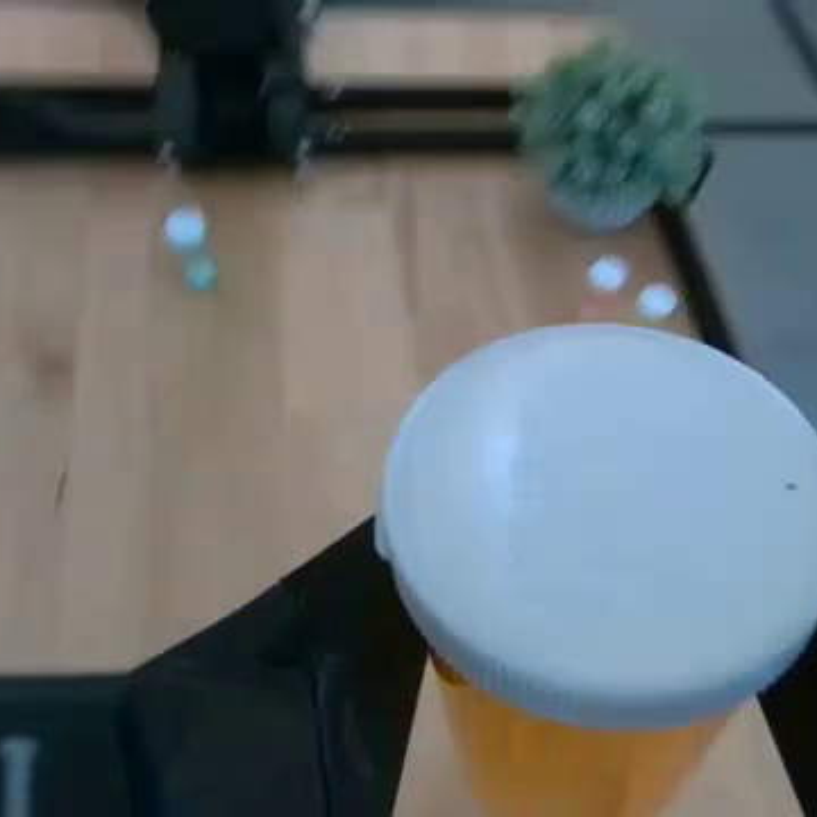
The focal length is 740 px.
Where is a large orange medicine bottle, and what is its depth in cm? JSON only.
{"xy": [604, 557], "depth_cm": 7.5}
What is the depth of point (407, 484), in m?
0.079
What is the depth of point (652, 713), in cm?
6.9
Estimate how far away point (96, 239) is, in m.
0.563
